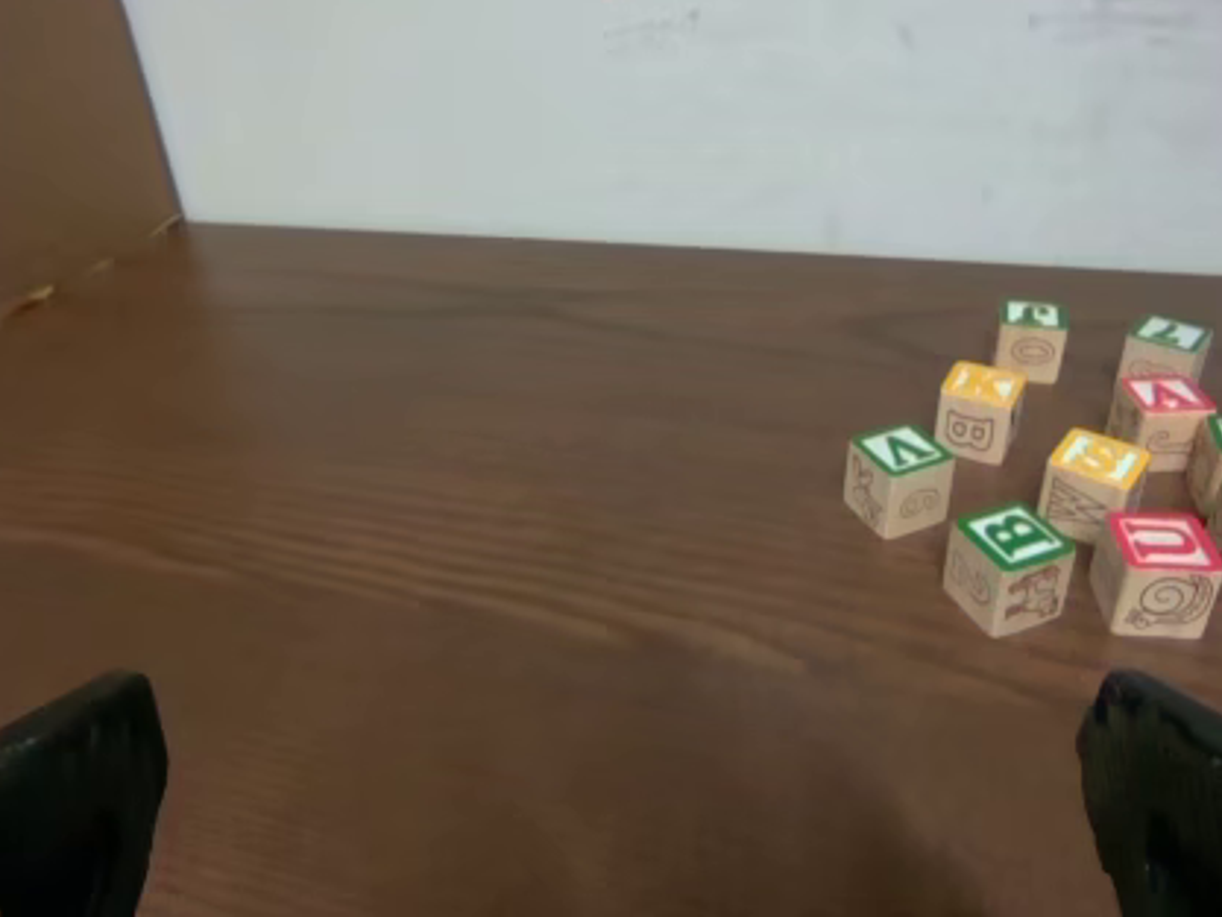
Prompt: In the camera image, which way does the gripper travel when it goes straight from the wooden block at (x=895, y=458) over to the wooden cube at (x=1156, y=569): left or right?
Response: right

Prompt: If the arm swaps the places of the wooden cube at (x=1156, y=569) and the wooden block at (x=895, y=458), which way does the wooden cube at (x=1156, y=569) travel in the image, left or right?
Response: left

